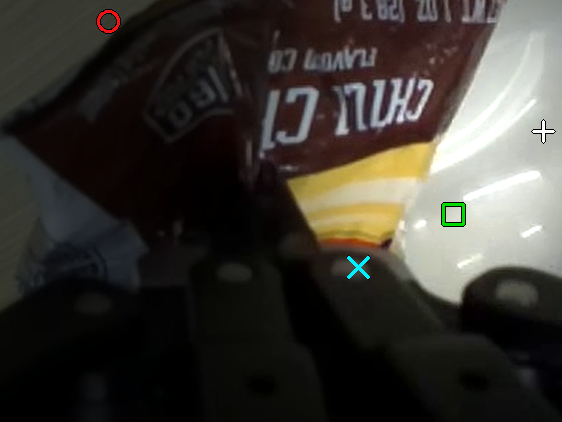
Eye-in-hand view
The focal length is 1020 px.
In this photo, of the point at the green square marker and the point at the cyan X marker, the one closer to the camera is the point at the cyan X marker.
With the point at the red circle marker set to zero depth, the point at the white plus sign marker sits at 84 mm.
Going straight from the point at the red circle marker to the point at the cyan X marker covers 235 mm.
